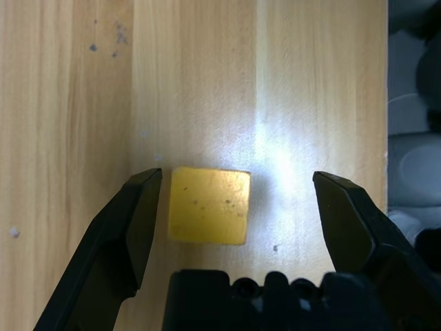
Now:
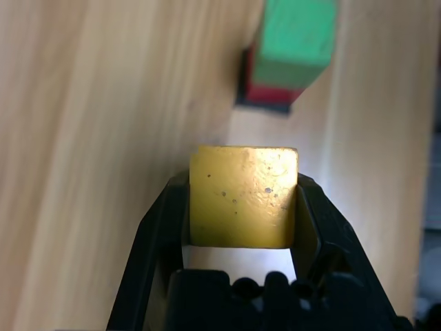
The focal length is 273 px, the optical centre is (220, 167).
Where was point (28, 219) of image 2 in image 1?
out of view
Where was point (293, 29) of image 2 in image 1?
out of view
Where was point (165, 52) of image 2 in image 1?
out of view
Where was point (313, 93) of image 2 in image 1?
out of view
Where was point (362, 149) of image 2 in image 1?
[292, 11]
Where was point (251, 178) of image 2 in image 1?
moved
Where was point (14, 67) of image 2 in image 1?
out of view
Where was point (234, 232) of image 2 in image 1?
moved
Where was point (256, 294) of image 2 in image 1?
on the gripper
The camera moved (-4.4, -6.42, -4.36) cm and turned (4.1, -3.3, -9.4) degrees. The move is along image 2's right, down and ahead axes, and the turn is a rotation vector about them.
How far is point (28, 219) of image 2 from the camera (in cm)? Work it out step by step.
Same point in image 1: out of view, so can't triangulate
Depth: about 20.9 cm
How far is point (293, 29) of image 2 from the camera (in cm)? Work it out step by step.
Same point in image 1: out of view, so can't triangulate
Depth: about 14.5 cm
